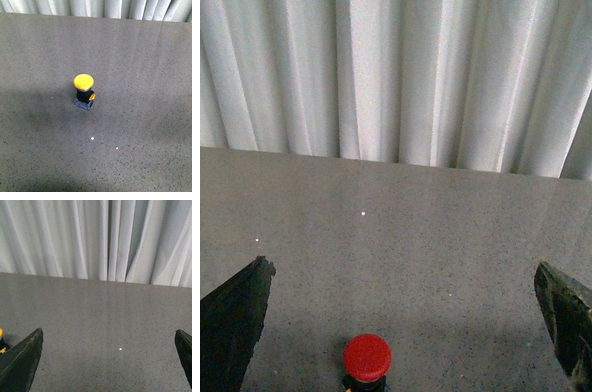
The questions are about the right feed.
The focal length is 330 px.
- How far away from the fingertips is the red-capped button at (368, 358)? I need it in centimetres. Number only.
= 18.1
